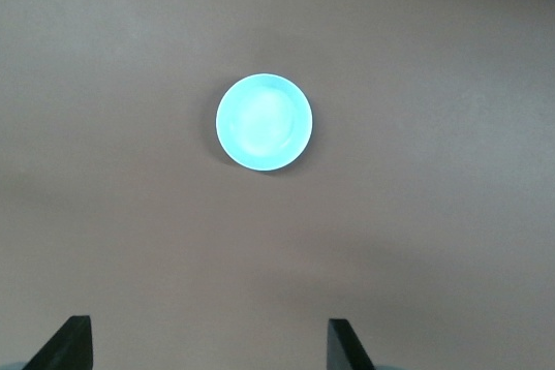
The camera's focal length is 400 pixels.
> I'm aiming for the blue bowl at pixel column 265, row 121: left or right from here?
right
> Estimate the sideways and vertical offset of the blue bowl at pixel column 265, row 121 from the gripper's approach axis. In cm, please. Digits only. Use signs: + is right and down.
[4.8, -9.6]
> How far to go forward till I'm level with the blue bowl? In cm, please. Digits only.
38.6
